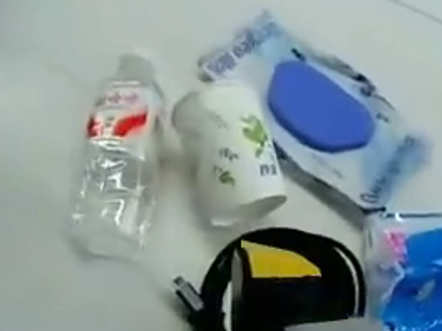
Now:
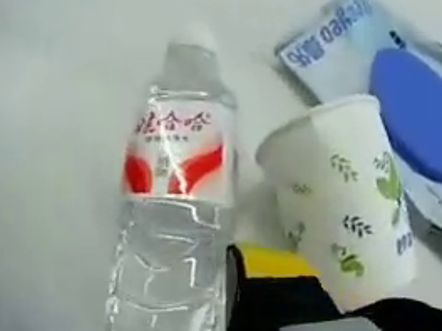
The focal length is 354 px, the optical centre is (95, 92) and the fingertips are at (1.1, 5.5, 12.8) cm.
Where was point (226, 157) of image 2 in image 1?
[150, 120]
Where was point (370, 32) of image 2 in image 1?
[275, 50]
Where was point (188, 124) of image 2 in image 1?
[126, 99]
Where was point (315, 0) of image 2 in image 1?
[232, 27]
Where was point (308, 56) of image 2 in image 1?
[224, 66]
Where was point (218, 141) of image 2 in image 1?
[145, 109]
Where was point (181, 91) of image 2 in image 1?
[123, 81]
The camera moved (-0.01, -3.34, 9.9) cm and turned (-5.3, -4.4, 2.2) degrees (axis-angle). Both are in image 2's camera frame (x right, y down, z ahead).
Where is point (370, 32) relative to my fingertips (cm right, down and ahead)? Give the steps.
Same point in image 1: (275, 50)
Lens distortion: too large to triangulate
Depth: about 19.2 cm
Right of the camera: about 19.5 cm
Down from the camera: about -4.2 cm
From the fingertips = (right, down, depth) - fingertips = (19.5, -4.2, 19.2) - (1.1, 5.5, 12.8) = (18.4, -9.7, 6.4) cm
Between the fingers? no
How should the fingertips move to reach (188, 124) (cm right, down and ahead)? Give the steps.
Same point in image 1: (126, 99)
Lens distortion: small
Corrected for the turn = (126, 99) rotated by (5.3, 4.4, -2.2) degrees = (153, 64)
Shift in y = 64 - 124 = -60 px
Pixels from centre = 64 - 92 = -28 px
Depth = (focal length * move down - pixels from centre * move ahead) / shift = (354 * (-3.34) - (-28) * 9.9) / (-60) = (-1182.36 - (-277.2)) / (-60) = -905.16 / (-60) = 15.1 cm
Right of the camera = (x - centre x) * depth / focal length = (188 - 95) * 15.1 / 354 = 4.0 cm
Down from the camera = (y - centre y) * depth / focal length = (124 - 92) * 15.1 / 354 = 1.4 cm
From the fingertips = (right, down, depth) - fingertips = (4.0, 1.4, 15.1) - (1.1, 5.5, 12.8) = (2.9, -4.1, 2.3) cm
Between the fingers? no
